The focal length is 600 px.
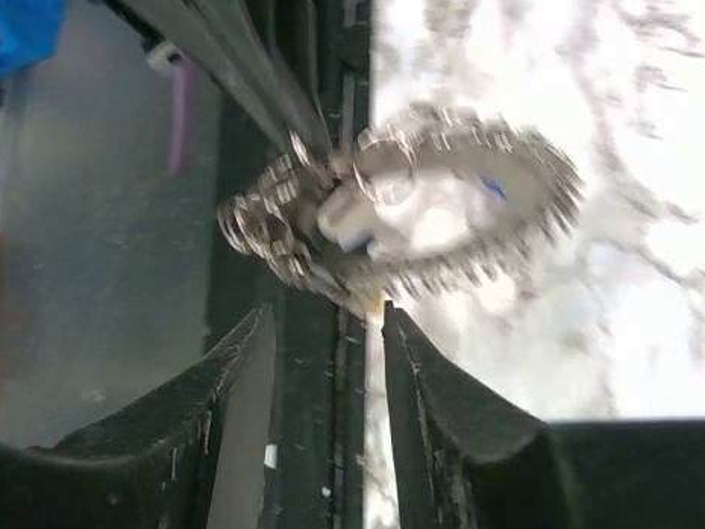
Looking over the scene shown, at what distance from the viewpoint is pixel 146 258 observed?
0.556m

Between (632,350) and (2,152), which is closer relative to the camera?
(632,350)

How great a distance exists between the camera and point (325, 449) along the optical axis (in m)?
0.426

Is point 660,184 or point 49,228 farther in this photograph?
point 49,228

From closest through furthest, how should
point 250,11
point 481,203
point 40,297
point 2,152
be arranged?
point 250,11, point 481,203, point 40,297, point 2,152

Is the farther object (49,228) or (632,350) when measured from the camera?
(49,228)

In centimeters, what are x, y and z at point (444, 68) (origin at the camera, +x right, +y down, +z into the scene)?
(6.9, -14.6, 43.8)

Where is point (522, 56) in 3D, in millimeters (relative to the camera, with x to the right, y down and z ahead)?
(118, -145, 409)

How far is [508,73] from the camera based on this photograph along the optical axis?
412mm

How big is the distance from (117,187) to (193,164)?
4.08 inches

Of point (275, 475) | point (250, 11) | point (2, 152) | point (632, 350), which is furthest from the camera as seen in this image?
point (2, 152)

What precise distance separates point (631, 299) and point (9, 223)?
65.7 centimetres

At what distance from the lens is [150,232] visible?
0.560m

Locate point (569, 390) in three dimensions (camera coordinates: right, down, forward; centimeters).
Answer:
(12.8, 7.4, 35.3)

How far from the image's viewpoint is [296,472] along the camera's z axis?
1.422 feet

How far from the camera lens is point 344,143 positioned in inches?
18.69

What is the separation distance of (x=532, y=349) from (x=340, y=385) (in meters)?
0.140

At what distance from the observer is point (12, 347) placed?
0.629 meters

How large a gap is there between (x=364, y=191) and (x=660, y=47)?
0.898 feet

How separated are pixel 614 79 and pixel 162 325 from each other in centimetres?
40.6

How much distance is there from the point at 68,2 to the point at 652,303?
29.03 inches

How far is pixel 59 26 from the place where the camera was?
2.346 feet

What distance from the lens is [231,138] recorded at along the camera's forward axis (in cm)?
53.2
